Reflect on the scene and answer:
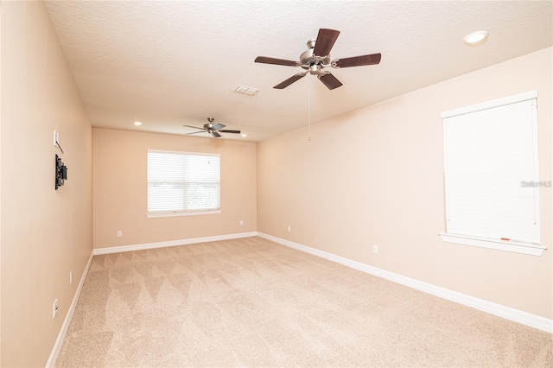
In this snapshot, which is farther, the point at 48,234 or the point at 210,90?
the point at 210,90

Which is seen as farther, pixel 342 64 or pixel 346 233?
pixel 346 233

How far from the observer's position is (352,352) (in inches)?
85.8

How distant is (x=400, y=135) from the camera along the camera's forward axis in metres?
3.73

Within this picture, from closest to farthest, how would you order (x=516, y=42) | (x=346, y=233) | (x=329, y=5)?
(x=329, y=5) < (x=516, y=42) < (x=346, y=233)

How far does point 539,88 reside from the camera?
252 centimetres

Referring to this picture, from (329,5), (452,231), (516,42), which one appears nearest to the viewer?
(329,5)

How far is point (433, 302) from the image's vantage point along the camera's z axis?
3082 mm

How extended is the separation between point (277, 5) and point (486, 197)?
9.61 feet

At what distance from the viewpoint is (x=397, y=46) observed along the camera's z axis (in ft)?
7.95

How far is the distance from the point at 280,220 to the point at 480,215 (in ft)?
13.7

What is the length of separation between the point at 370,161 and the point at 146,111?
3779 mm

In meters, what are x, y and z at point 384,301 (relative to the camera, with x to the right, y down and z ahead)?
(1.30, 1.42, 3.11)

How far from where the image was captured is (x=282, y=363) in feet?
6.73

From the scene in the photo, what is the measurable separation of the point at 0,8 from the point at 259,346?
270cm

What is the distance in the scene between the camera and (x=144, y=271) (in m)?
4.26

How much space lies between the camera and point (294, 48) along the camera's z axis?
244 centimetres

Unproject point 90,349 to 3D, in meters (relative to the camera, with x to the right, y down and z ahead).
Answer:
(-1.59, 1.41, 2.21)

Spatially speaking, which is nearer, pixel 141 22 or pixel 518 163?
pixel 141 22

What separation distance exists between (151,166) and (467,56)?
235 inches

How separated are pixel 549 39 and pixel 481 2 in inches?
42.3

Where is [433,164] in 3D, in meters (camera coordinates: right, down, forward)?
(2.03, -0.25, 3.35)

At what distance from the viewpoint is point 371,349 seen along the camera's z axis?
7.27ft
